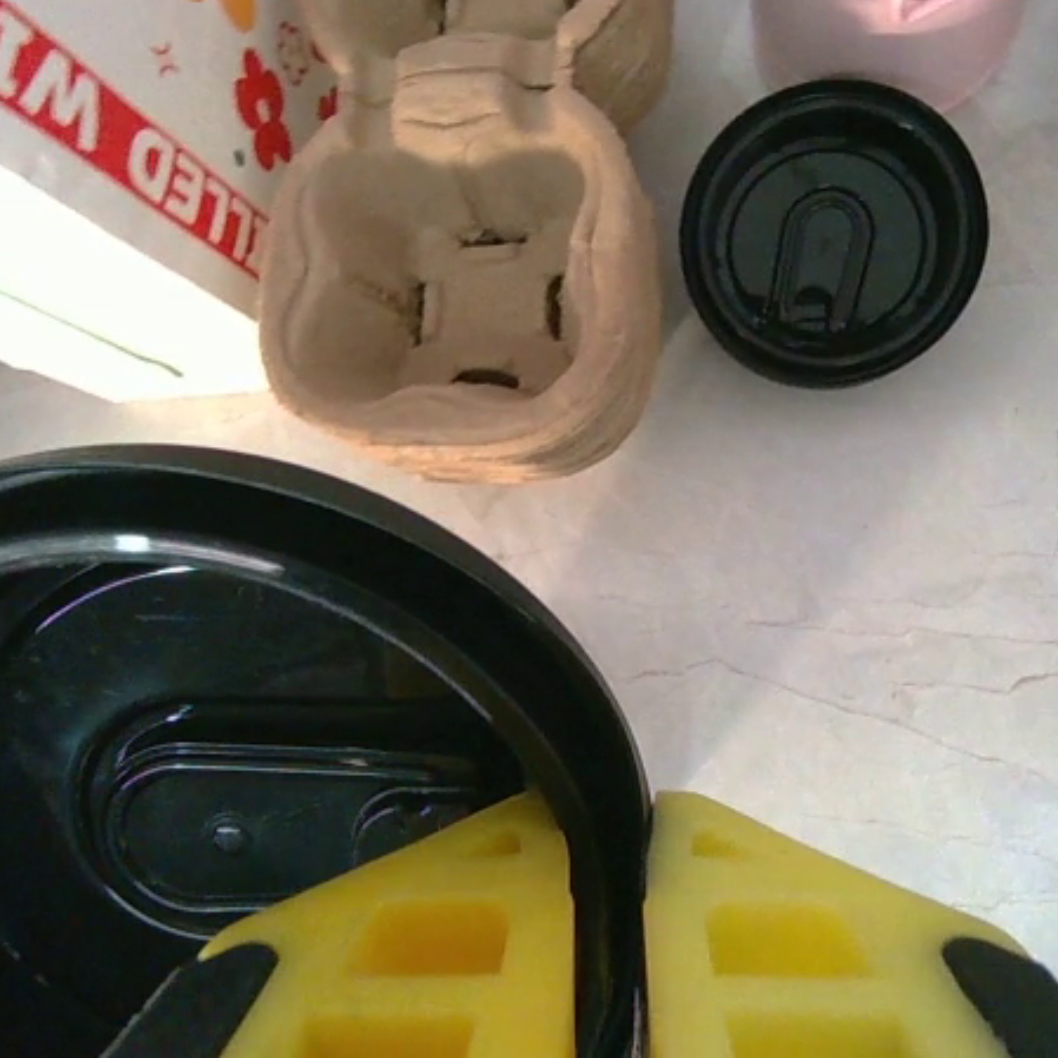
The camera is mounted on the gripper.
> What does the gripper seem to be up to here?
Picking up or placing a black lid
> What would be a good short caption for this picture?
Gripper at work among takeaway packaging
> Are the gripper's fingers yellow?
Yes, they're yellow.
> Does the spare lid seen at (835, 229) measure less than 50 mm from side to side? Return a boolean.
False
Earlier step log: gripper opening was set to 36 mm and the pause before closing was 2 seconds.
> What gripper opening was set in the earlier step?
The gripper opening was set to 36 mm.
